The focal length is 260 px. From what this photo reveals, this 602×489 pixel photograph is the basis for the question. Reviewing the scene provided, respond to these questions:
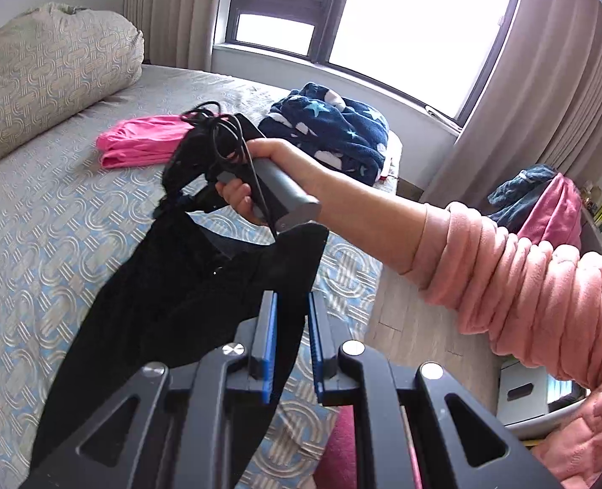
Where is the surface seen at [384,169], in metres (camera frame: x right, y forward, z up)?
(0.168, 0.487, 0.150)

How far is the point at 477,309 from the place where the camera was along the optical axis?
0.215m

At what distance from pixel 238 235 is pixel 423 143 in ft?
4.181

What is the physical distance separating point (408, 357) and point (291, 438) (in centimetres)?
79.5

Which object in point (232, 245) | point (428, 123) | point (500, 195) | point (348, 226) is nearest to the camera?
point (348, 226)

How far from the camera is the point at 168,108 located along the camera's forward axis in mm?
538

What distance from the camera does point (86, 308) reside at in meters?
0.223

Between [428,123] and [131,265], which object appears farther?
[428,123]

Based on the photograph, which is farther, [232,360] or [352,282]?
[352,282]

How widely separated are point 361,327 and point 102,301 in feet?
1.043

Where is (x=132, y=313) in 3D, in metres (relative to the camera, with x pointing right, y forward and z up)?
(-0.186, 0.238, -0.079)

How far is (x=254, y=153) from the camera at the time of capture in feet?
0.749

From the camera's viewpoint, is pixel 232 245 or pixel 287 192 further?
pixel 232 245

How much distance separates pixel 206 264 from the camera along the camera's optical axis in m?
0.285

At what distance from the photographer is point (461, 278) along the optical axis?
21.8 cm

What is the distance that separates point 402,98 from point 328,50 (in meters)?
0.476

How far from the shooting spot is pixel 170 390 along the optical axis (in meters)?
0.061

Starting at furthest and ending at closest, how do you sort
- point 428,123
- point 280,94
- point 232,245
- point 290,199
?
1. point 428,123
2. point 280,94
3. point 232,245
4. point 290,199

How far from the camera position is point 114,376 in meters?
0.190

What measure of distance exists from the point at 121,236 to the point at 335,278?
0.982 feet

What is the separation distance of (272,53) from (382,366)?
1536 millimetres

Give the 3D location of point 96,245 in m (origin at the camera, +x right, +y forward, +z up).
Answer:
(-0.279, 0.273, -0.004)

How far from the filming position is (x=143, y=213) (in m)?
0.325
